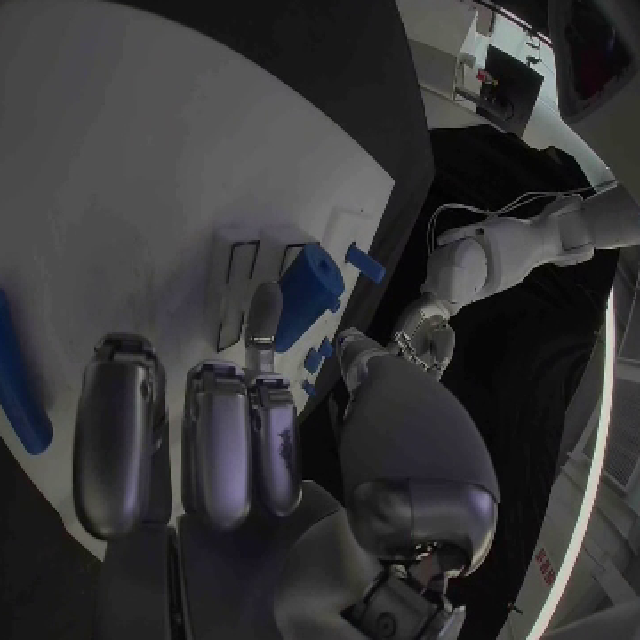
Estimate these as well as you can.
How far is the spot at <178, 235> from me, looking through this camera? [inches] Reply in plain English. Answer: The depth is 3.3 inches.
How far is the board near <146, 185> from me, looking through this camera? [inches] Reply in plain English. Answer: The depth is 2.5 inches.
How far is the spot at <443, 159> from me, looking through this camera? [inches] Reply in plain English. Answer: The depth is 45.1 inches.
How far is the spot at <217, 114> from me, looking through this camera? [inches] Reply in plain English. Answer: The depth is 3.0 inches.
